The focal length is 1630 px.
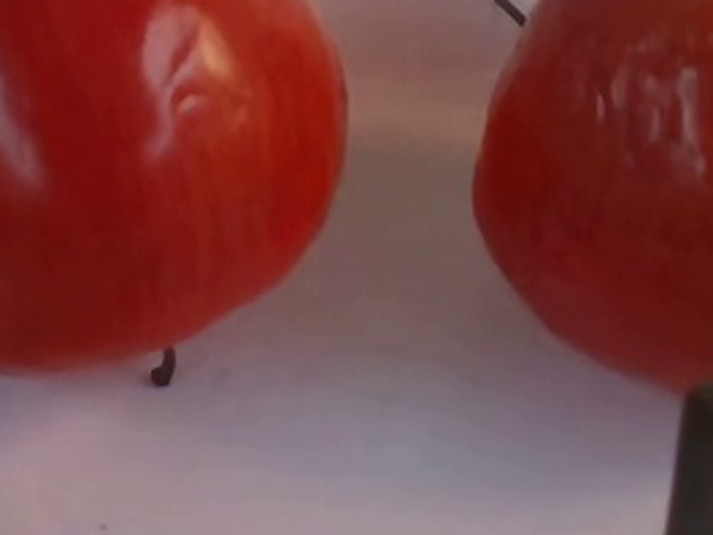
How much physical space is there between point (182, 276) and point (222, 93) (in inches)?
1.00

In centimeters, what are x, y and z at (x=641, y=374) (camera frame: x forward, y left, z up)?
(23.0, -3.8, -1.4)

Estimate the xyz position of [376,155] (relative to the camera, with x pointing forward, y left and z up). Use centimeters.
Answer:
(30.7, -0.4, 2.1)

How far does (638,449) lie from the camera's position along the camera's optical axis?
26.5 centimetres

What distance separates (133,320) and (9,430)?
0.054 meters

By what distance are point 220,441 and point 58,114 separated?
78mm

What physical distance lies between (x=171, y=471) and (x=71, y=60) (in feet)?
0.266

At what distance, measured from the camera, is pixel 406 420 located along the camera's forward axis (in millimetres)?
268

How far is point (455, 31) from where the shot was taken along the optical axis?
1.039 feet

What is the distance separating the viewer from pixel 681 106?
0.670ft

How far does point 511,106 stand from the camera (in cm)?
22.3

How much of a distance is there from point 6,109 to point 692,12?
0.282 ft

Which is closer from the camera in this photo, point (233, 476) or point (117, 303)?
point (117, 303)

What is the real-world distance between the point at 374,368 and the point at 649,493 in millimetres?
47

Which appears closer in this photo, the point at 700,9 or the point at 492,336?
the point at 700,9

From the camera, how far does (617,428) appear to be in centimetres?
26.8

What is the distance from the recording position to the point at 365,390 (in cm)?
27.1

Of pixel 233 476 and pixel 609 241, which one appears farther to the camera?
pixel 233 476

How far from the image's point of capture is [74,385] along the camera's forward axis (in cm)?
26.9

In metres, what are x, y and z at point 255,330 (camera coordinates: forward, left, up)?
(0.279, 0.017, -0.011)

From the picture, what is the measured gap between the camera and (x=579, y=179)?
213 mm
